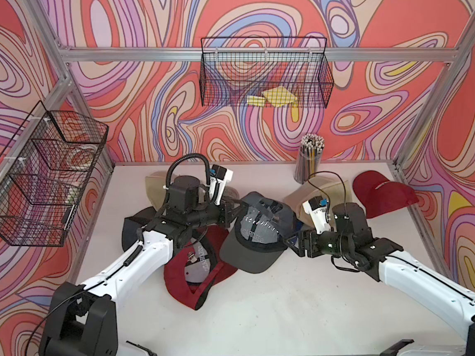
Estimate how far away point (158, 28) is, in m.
0.879
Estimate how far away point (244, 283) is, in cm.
91.4
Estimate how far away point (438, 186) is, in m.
1.029
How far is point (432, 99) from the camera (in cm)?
102.7
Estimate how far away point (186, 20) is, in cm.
86.5
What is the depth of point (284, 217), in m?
0.827
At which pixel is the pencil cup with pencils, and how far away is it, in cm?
(309, 154), 104.6 cm
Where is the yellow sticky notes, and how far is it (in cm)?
(277, 95), 92.3 cm
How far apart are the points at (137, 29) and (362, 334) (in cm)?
106.8
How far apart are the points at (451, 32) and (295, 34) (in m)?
0.453
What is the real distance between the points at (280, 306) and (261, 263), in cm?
13.3
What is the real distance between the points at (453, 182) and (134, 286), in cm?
97.7
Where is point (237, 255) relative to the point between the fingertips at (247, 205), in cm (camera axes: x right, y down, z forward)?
-2.7, 15.1, 8.8
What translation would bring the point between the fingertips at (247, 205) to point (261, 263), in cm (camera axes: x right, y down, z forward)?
4.6, 18.1, 11.3
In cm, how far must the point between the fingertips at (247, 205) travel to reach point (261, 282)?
26.4
